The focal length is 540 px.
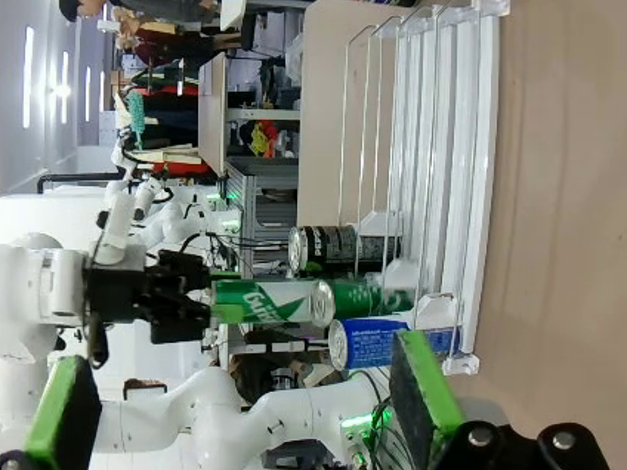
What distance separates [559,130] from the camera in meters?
0.41

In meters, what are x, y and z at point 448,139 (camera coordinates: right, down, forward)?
(0.150, -0.104, 0.575)

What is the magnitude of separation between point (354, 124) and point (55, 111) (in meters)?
5.25

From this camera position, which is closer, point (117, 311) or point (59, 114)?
point (117, 311)

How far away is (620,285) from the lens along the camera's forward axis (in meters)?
0.35

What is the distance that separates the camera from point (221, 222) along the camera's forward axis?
2.75 metres

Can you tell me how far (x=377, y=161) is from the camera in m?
0.77

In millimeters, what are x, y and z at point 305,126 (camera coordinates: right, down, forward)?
(-16, -228, 1116)

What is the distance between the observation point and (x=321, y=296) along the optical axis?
1.987 ft

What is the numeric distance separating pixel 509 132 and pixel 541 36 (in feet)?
0.32

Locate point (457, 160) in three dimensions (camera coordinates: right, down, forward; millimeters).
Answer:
(156, -79, 560)

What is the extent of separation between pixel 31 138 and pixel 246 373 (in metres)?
3.13

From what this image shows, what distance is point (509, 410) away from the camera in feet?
1.58

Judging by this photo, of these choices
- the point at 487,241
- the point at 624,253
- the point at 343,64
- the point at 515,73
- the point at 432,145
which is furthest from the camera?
the point at 343,64

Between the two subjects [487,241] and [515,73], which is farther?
[487,241]

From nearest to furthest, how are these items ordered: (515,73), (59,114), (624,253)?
(624,253) → (515,73) → (59,114)

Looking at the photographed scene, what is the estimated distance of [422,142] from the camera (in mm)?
632

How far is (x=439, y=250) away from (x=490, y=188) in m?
0.11

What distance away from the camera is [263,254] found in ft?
9.33

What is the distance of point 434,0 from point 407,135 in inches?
6.81

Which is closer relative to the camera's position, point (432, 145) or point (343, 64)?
point (432, 145)

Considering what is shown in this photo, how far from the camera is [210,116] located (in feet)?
8.85

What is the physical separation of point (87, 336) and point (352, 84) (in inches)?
22.20
